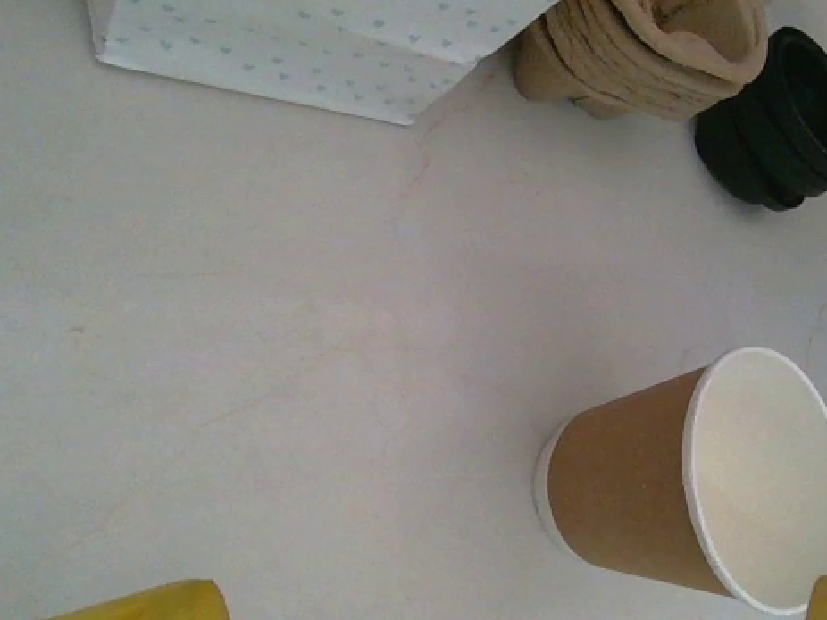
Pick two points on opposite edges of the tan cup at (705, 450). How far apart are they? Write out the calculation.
True size ~ 7.9 cm
Edges: (670, 582), (732, 352)
Apparent size = sqrt((732 - 670)**2 + (582 - 352)**2) = 238 px
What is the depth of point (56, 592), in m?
0.186
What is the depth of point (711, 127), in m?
0.386
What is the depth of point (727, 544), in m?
0.265
